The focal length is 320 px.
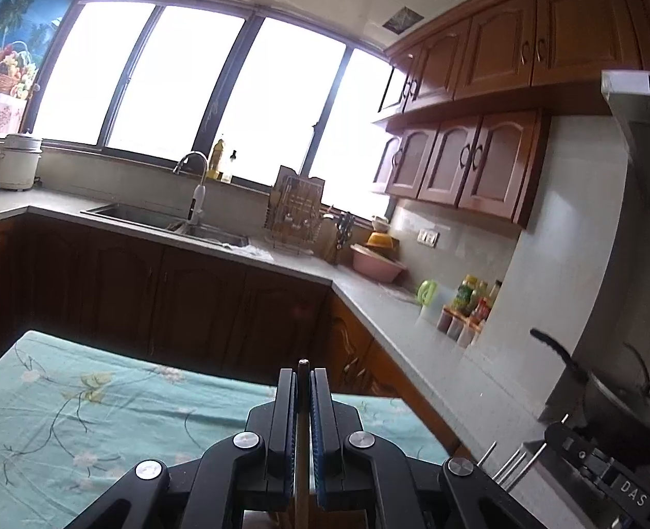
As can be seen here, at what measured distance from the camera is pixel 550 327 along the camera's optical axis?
0.789m

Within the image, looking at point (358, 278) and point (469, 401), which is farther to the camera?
point (358, 278)

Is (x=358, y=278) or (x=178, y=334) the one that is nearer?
(x=178, y=334)

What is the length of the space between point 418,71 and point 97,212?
6.174 ft

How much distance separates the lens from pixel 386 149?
1999mm

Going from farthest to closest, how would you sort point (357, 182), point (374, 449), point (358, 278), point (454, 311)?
point (357, 182), point (358, 278), point (454, 311), point (374, 449)

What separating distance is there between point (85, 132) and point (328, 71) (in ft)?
5.622

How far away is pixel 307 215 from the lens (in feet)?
5.972

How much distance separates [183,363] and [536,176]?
1.664m

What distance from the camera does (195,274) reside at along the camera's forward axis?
1.274 metres

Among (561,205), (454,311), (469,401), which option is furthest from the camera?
(454,311)

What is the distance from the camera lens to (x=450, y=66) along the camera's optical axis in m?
1.274

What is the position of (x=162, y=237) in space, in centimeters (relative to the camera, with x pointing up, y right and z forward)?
(12.3, -65.8, 118.6)

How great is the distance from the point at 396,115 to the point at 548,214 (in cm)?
112.7

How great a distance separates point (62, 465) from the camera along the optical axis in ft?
0.643

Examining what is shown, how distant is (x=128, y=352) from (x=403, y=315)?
4.109ft

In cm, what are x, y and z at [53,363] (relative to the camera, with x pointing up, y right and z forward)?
(-13.6, -40.1, 32.8)

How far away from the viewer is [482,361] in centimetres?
94.3

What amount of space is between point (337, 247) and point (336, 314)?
2.250 ft

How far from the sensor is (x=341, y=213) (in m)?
1.994

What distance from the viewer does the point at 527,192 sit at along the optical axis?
927 millimetres

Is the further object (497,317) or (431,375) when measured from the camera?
(497,317)

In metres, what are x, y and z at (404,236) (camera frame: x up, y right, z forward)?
(0.191, 0.533, 2.114)
